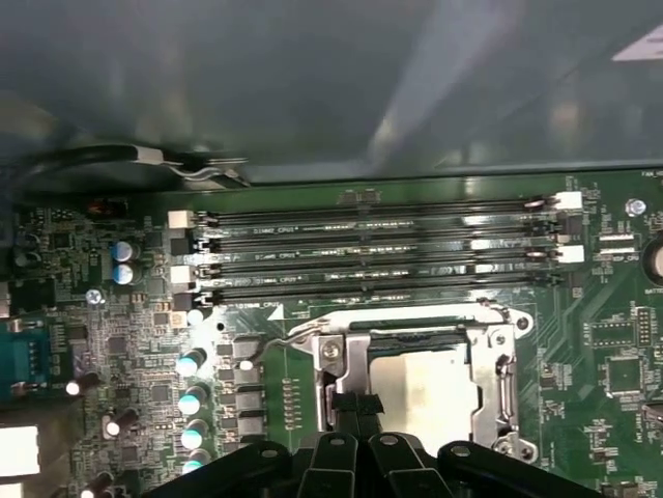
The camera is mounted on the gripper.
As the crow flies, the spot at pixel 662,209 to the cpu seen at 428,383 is 12.9 cm.
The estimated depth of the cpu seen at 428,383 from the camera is 16.7 cm.
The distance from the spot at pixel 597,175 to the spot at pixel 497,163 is 5.1 cm.
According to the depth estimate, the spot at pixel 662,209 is 17.8 cm from the camera.
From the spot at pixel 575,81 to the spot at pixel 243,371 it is 14.5 cm.
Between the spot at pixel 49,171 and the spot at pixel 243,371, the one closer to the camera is the spot at pixel 49,171.
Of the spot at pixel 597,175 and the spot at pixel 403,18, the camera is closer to the spot at pixel 403,18.
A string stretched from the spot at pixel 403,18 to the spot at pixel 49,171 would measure 9.9 cm.
